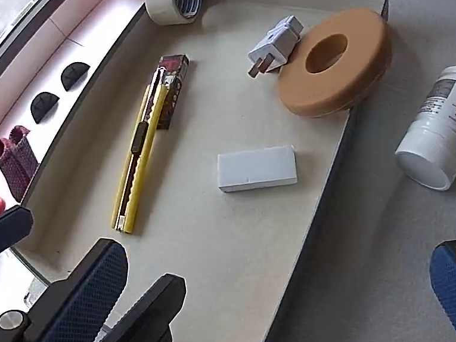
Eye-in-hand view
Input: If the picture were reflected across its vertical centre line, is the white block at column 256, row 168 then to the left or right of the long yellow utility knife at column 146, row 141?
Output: Left.
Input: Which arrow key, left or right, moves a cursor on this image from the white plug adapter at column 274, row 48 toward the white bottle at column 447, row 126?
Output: Right.
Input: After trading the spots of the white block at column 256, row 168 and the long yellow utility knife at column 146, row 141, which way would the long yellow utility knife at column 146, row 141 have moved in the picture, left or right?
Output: Right.
